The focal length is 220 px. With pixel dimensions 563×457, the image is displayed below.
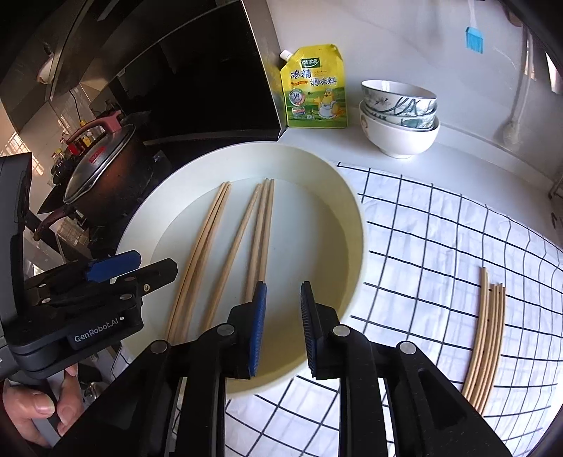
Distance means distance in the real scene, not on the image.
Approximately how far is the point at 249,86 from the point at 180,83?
188 millimetres

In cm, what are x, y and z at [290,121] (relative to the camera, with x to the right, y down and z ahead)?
(1.7, -25.0, 41.1)

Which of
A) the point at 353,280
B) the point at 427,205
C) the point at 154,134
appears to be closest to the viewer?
the point at 353,280

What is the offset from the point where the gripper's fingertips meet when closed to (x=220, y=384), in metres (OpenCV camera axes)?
(-0.020, 0.007, -0.076)

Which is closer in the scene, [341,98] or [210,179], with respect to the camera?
[210,179]

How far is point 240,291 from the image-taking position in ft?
0.726

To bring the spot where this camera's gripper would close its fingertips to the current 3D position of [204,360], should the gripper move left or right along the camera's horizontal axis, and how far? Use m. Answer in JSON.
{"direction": "left", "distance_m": 0.026}

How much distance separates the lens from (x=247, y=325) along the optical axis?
0.084 meters

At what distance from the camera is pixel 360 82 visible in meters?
0.305

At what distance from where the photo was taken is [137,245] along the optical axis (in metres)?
0.252

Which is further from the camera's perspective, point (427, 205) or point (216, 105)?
point (216, 105)

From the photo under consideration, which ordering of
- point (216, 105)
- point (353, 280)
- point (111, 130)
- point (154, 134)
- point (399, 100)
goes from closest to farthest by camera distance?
1. point (353, 280)
2. point (399, 100)
3. point (111, 130)
4. point (216, 105)
5. point (154, 134)

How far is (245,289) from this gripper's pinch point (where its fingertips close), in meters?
0.102

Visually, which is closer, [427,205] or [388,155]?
[427,205]

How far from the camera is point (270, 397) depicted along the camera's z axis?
0.177m

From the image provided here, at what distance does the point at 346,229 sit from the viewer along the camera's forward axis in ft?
0.726

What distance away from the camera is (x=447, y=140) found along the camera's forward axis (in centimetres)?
30.1

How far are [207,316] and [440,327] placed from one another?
25.4 centimetres

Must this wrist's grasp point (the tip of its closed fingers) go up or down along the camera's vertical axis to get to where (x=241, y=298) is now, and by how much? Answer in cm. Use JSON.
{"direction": "down", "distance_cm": 2.4}

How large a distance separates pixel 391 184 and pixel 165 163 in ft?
1.307

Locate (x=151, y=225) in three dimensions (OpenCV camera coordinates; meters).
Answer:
(-0.191, -0.021, 0.273)

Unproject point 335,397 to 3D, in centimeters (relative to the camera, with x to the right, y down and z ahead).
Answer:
(5.1, 15.3, 16.6)

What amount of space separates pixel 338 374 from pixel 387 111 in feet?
0.991

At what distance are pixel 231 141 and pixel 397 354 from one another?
1.596ft

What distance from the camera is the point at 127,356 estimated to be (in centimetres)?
21.4

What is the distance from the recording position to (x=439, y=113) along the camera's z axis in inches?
10.78

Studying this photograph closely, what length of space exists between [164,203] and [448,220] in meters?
0.401
